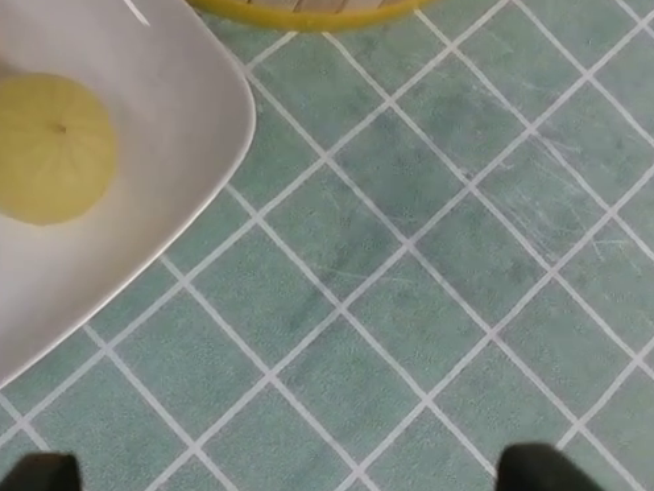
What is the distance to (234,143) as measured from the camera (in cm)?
44.7

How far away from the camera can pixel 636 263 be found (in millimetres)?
512

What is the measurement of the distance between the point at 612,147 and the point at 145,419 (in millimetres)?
236

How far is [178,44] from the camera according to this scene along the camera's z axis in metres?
0.462

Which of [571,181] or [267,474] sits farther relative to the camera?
[571,181]

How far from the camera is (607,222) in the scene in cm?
51.4

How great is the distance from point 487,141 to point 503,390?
0.347 feet

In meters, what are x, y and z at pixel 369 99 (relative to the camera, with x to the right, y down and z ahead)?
(0.018, -0.061, 0.500)

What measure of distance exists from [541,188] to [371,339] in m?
0.104

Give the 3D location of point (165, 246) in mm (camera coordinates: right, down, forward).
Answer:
(-58, 0, 430)

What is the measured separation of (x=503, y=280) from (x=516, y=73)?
95 mm

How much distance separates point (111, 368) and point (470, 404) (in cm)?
14.0

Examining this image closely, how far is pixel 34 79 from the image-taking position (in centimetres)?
41.9

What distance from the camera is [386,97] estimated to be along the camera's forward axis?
1.652 feet

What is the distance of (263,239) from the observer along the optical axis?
0.468 metres

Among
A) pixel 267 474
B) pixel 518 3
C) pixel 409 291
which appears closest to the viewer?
pixel 267 474

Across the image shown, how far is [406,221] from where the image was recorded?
19.21 inches

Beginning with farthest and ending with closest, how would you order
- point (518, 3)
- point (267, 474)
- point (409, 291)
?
point (518, 3)
point (409, 291)
point (267, 474)

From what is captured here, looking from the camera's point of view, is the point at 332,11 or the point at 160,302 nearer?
the point at 160,302

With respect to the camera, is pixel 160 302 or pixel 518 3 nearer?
pixel 160 302

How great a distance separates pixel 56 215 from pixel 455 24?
0.203 m

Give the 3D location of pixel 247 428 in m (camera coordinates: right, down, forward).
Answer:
(-0.030, 0.068, 0.443)

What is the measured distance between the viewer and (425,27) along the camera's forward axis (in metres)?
0.519
